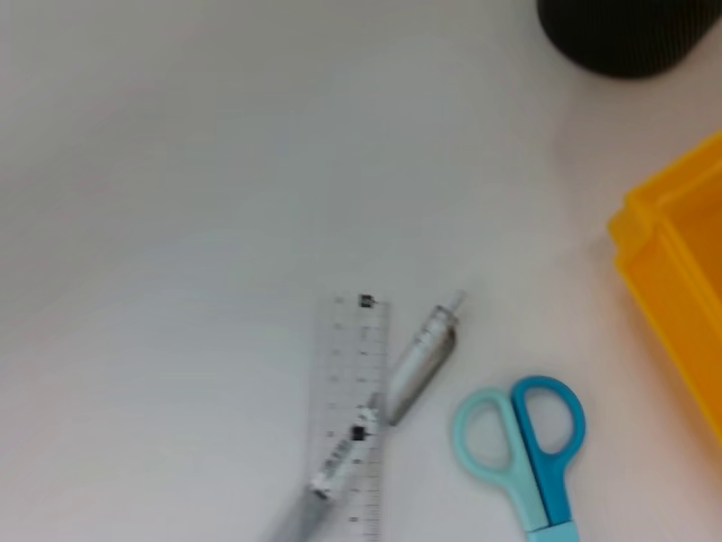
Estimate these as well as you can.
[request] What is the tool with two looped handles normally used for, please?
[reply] Cutting paper or similar materials.
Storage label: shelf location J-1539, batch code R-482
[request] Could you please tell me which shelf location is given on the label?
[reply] The shelf location is J-1539.
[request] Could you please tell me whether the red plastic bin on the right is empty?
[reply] The bin is actually yellow-orange, not red.
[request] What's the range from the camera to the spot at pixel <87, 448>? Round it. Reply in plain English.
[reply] The distance from the camera to the spot at pixel <87, 448> is 10 inches.
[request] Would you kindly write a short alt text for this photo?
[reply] A pen lies across a clear ruler on a pale surface, near blue scissors and a yellow-orange bin.
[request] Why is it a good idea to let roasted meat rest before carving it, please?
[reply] Resting lets the juices settle back through the meat, so less is lost when it is cut.
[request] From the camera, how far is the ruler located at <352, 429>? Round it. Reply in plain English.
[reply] From the lens, the ruler located at <352, 429> is about 10 inches away.
